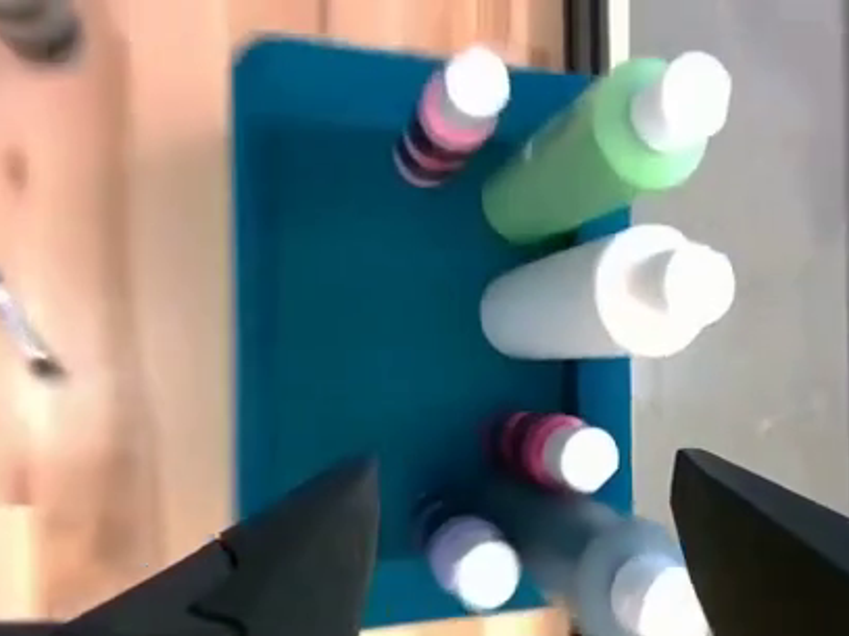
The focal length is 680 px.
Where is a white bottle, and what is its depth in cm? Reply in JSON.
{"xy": [603, 297], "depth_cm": 25.2}
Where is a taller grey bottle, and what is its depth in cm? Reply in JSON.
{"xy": [618, 574], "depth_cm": 23.3}
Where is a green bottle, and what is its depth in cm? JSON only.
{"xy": [603, 153], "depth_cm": 25.4}
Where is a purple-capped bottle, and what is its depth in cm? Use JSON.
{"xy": [472, 561], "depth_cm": 27.3}
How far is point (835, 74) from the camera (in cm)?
149.5
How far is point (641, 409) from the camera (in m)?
1.35
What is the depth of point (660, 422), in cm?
136.5
